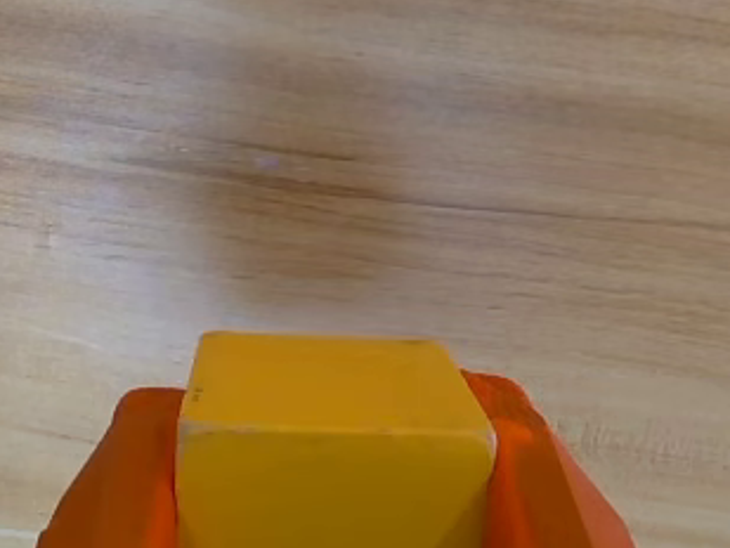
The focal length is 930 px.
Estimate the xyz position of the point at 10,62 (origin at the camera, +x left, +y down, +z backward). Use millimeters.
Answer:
(72, -43, -186)

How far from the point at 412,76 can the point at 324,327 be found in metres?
0.057

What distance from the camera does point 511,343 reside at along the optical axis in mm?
217

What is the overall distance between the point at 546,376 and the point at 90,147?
4.54 inches

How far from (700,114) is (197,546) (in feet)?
0.480

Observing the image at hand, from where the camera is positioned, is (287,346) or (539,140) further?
(539,140)

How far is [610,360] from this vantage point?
221 millimetres

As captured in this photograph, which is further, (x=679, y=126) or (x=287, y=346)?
(x=679, y=126)

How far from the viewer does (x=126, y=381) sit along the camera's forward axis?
20.9cm

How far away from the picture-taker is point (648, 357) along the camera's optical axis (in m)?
0.222

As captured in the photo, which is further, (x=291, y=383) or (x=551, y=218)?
(x=551, y=218)

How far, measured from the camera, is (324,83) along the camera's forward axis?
0.637 ft

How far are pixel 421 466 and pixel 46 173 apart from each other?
11.9 cm

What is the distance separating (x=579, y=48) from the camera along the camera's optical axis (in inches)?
7.80

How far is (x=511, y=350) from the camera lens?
21.7cm

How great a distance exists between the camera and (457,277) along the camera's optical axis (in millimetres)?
210

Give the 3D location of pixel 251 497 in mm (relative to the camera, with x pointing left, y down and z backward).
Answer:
(14, 27, -111)

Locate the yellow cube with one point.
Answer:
[334,471]
